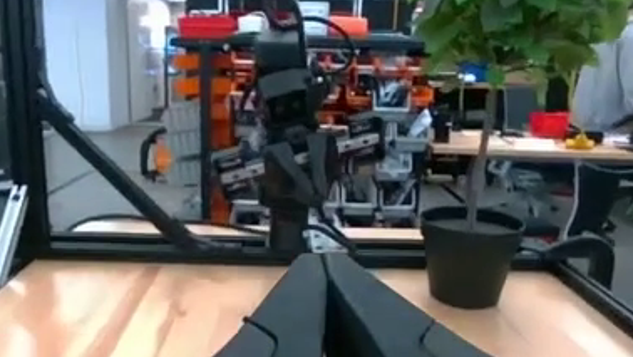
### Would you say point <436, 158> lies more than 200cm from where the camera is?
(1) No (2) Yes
2

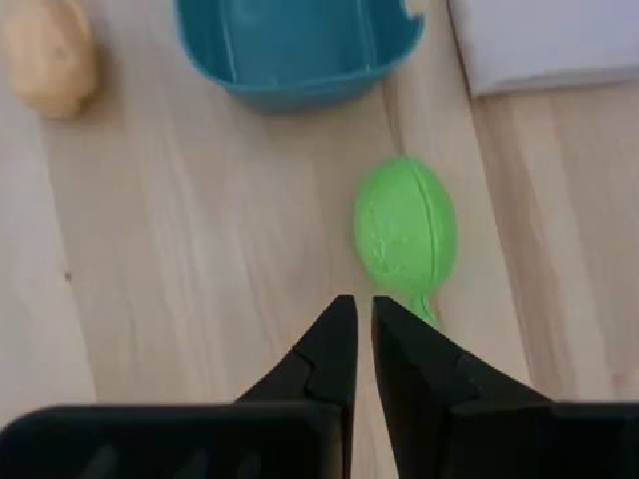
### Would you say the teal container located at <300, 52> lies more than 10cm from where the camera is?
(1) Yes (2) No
1

